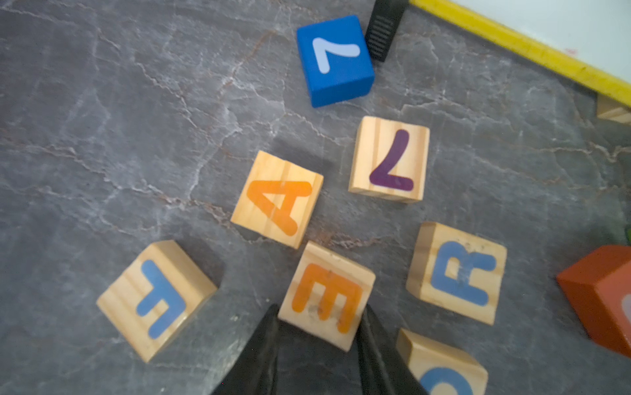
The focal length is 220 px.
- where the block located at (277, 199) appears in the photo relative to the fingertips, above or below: Above.
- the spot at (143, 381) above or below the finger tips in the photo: Below.
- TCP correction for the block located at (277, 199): Left by 0.6 inches, up by 1.8 inches.
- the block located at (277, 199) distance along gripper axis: 0.6 inches.
